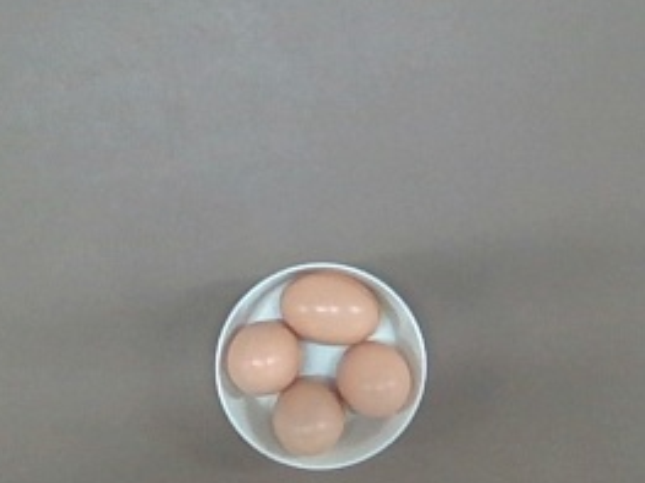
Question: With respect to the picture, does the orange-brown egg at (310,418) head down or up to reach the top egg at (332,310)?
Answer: Up.

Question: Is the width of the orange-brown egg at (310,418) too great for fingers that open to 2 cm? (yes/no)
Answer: Yes.

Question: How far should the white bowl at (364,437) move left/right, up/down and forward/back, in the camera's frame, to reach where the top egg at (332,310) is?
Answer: 1.9 cm to the left, 7.4 cm up, 1.1 cm back.

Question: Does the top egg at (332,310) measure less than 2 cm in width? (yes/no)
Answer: No.

